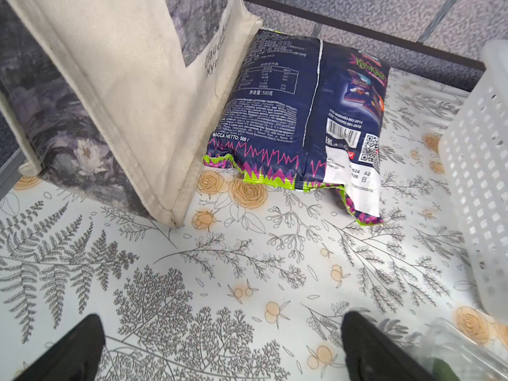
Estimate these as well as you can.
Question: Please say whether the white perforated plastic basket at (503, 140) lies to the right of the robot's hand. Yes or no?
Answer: Yes.

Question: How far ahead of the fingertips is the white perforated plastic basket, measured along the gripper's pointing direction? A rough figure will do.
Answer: 0.14 m along the approach axis.

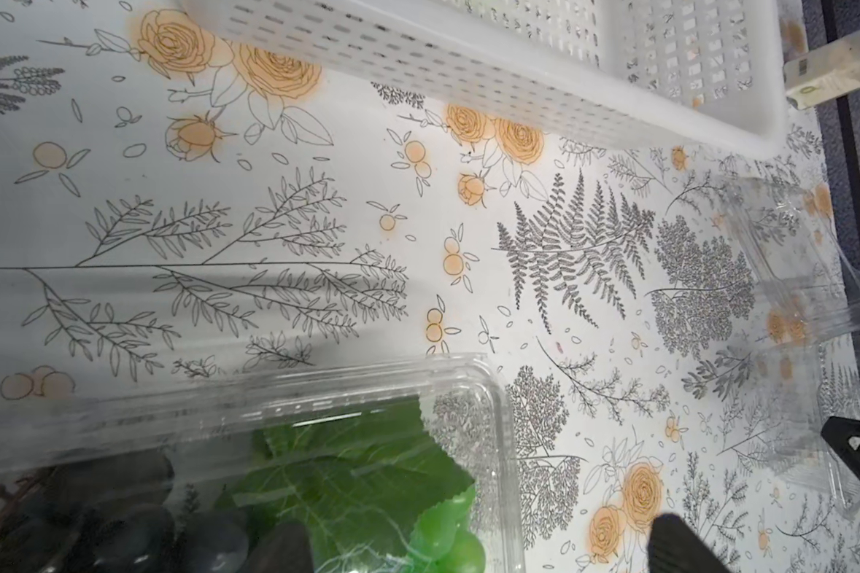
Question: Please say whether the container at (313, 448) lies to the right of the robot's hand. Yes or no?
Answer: No.

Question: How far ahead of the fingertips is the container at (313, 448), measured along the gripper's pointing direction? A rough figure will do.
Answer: 0.07 m along the approach axis.

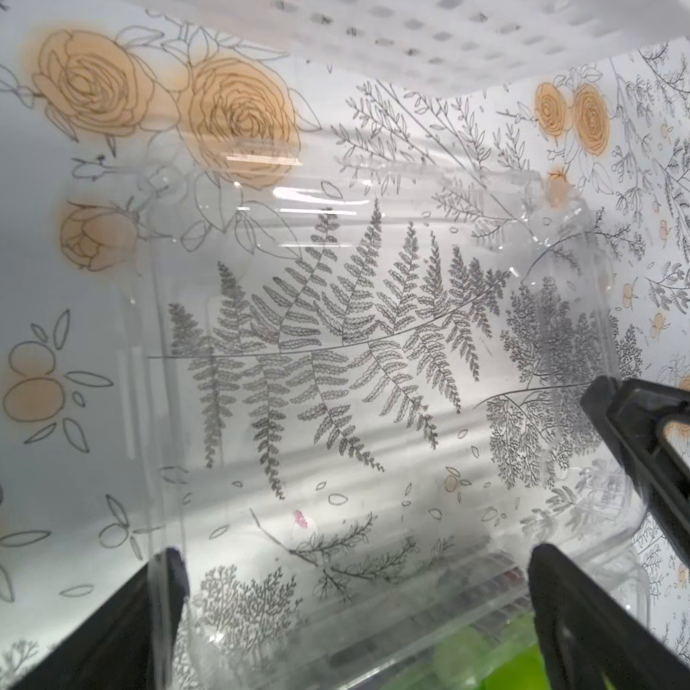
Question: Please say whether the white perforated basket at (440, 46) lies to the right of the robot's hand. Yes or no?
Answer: Yes.

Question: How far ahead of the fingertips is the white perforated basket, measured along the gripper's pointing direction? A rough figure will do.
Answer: 0.10 m along the approach axis.

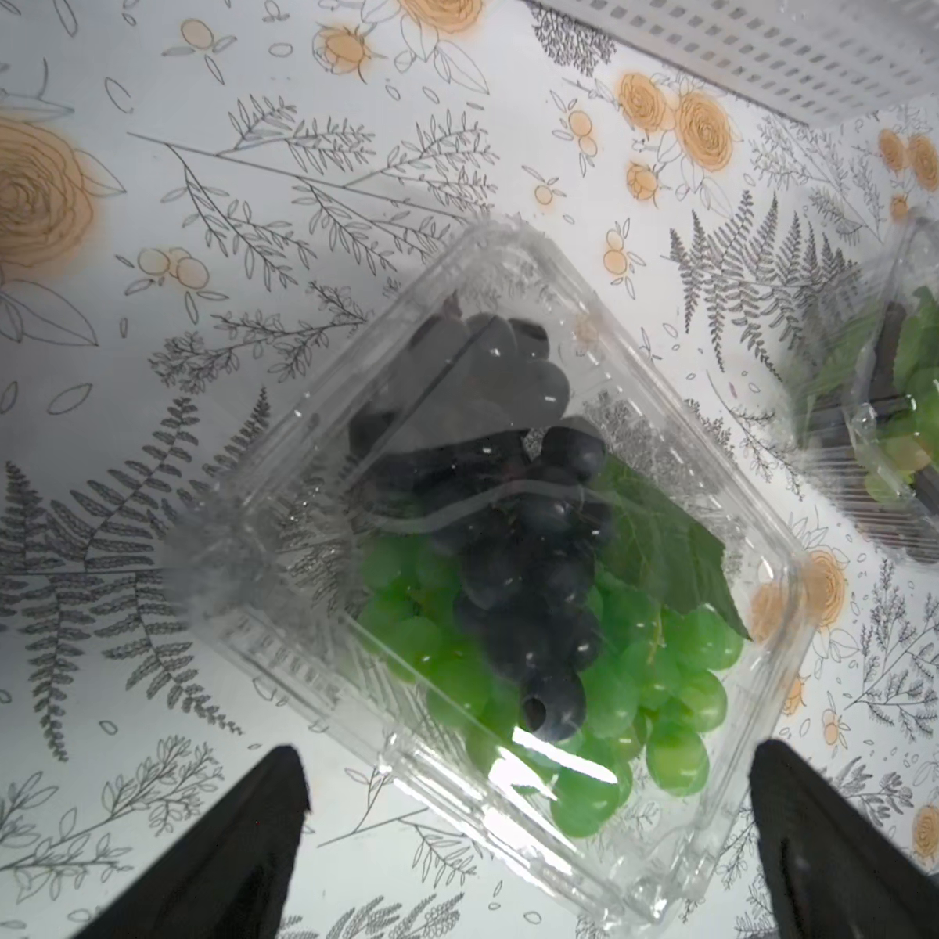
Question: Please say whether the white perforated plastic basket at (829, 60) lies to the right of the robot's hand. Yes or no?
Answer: Yes.

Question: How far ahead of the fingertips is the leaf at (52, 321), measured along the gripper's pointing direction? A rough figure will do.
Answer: 0.09 m along the approach axis.

